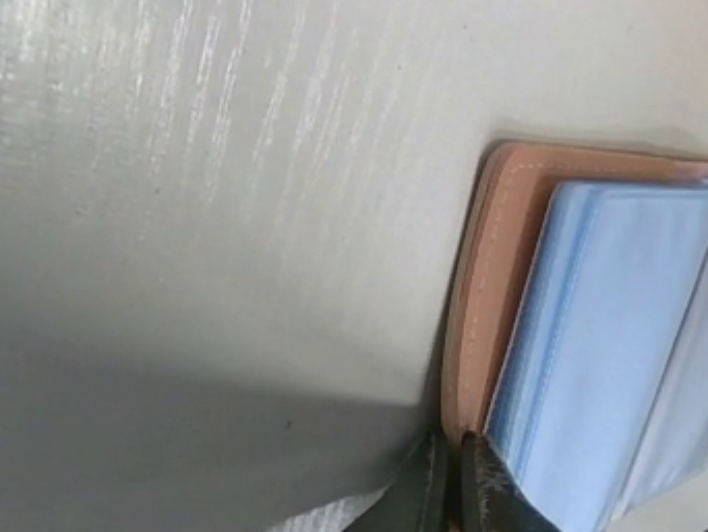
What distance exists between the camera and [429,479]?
0.12 m

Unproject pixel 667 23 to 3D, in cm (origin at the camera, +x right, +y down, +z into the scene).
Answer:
(6.0, -4.6, 15.4)

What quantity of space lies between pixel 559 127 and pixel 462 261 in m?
0.03

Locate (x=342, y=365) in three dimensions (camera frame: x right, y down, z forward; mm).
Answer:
(-2, 15, 124)

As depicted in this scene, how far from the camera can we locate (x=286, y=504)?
12.7 centimetres

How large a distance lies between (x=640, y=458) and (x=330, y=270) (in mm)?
132

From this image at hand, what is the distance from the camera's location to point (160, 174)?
0.09 m

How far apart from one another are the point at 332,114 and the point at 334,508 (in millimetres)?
67

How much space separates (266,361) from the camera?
0.370ft

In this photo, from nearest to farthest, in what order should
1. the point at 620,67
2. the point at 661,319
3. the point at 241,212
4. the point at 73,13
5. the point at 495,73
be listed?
1. the point at 73,13
2. the point at 241,212
3. the point at 495,73
4. the point at 620,67
5. the point at 661,319

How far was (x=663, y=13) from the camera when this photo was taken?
15.1cm

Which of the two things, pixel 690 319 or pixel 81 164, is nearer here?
pixel 81 164

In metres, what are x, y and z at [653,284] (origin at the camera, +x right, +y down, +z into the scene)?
(0.065, 0.004, 0.169)

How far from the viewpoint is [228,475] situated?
11.6 cm

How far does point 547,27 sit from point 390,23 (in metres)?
0.04

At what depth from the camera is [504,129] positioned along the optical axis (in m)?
0.13

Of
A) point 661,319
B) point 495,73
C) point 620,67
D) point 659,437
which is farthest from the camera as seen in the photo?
point 659,437

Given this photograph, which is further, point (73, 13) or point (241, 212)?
point (241, 212)

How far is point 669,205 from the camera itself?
162 mm

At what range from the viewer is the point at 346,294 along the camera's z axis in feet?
0.39

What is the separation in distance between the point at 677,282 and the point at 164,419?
0.12 meters

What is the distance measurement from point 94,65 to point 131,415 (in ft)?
0.13
